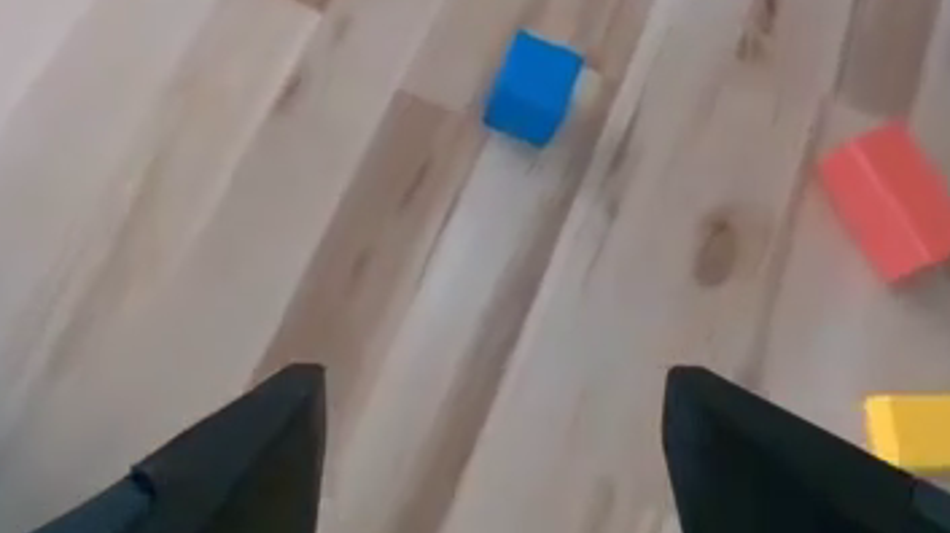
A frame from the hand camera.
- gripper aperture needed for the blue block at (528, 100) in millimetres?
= 30
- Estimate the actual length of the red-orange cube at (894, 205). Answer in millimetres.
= 60
